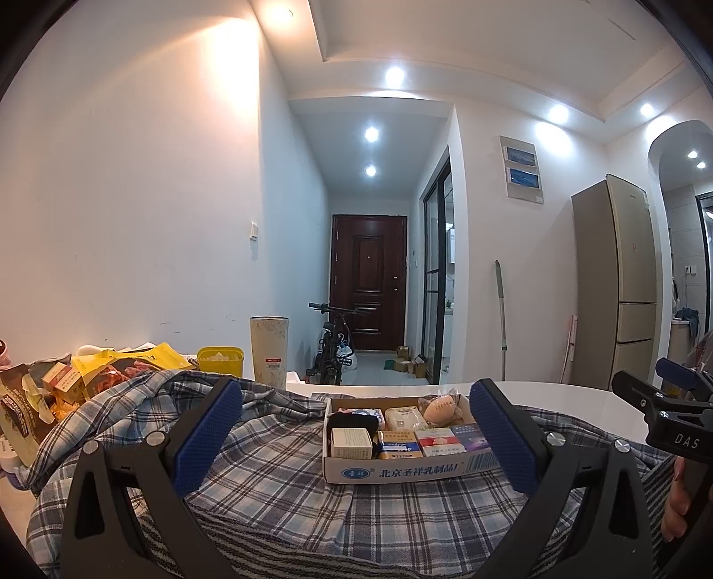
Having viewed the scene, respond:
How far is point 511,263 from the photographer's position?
1580 millimetres

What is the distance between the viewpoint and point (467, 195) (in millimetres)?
1591

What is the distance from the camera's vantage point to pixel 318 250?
340.3 centimetres

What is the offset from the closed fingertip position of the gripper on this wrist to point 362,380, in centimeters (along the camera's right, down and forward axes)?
(6.7, 84.7, 281.8)

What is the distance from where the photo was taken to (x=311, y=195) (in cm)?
275.0

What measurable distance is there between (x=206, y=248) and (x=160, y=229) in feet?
0.967

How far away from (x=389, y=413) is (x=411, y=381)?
2.647 metres

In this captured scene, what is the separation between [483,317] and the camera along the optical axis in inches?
62.61

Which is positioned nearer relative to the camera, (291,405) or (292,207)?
(291,405)

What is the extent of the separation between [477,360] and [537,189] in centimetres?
130.0

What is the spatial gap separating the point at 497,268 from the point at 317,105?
1.791m

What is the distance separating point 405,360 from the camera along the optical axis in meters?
3.437

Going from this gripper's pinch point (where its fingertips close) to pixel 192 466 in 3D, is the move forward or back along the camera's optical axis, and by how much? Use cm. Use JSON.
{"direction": "back", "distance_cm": 6.7}

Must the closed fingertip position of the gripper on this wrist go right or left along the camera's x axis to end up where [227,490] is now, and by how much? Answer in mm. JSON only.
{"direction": "left", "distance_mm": 144}

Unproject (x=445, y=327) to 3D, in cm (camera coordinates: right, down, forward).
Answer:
(90.0, 26.9, 266.6)

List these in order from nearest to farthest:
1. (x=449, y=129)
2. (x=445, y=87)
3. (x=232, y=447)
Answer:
(x=232, y=447) < (x=445, y=87) < (x=449, y=129)

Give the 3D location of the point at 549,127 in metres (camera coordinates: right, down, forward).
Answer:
(1.627, -1.464, 1.523)

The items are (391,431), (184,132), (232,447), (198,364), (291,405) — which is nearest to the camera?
(232,447)

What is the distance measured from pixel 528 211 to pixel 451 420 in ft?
5.768

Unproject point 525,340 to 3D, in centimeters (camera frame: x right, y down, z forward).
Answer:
(113.0, 26.8, 157.4)

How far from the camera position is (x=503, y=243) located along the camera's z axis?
1.582 meters

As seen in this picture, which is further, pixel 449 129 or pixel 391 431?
pixel 449 129

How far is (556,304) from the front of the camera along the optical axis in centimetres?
156.4

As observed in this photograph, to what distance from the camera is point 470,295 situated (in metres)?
1.597

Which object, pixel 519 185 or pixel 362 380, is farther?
pixel 362 380

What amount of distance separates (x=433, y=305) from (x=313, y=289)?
1.386 m

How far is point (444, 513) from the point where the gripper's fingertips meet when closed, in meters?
0.221
